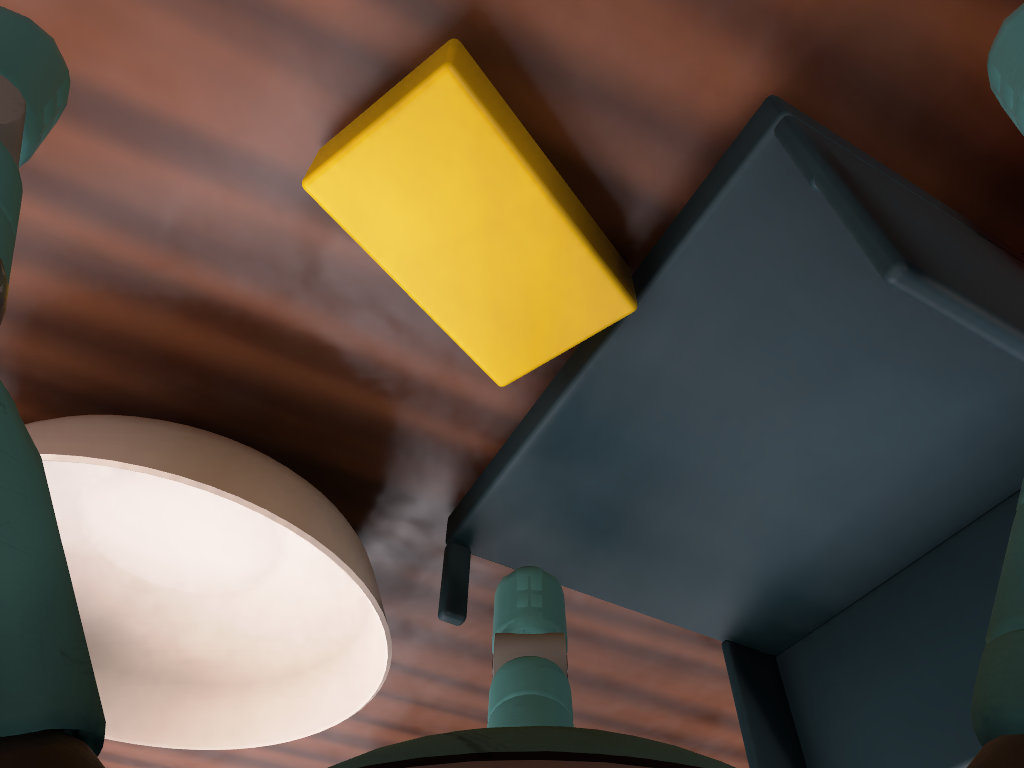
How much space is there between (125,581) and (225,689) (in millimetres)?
65

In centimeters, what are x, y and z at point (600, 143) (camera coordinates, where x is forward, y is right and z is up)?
(20.1, 2.4, 6.6)

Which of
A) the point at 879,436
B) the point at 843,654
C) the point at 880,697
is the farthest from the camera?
the point at 843,654

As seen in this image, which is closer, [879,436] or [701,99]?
[701,99]

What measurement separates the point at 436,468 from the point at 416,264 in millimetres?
105

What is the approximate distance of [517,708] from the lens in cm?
17.9

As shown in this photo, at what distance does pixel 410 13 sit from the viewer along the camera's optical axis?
0.594 feet

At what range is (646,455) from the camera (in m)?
0.256

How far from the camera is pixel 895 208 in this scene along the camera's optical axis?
0.158m

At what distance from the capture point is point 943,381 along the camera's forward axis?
0.233m

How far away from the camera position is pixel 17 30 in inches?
4.83

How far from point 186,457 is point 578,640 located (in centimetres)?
21.3

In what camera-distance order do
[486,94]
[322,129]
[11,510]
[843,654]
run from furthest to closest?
1. [843,654]
2. [322,129]
3. [486,94]
4. [11,510]

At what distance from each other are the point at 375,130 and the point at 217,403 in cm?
13.1

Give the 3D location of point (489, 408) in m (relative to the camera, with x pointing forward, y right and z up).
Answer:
(0.263, -0.008, -0.009)

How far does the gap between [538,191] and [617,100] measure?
0.034 m

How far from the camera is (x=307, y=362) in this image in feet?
0.822

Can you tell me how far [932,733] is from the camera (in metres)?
0.257

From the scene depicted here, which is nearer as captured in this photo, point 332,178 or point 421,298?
point 332,178

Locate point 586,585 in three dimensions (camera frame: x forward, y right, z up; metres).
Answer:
(0.304, 0.031, -0.083)

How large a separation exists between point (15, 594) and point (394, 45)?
0.160m

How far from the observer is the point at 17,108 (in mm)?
110

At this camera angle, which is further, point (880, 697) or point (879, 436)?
point (880, 697)
